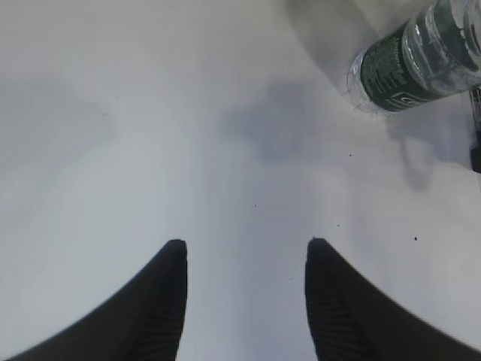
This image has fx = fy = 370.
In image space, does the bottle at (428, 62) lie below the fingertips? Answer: No.
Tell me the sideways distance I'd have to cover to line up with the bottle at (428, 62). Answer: Maybe 11.1 cm to the right.
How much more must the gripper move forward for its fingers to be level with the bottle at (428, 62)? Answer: About 13.5 cm, forward only.
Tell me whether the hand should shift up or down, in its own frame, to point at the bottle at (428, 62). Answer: The gripper should go up.
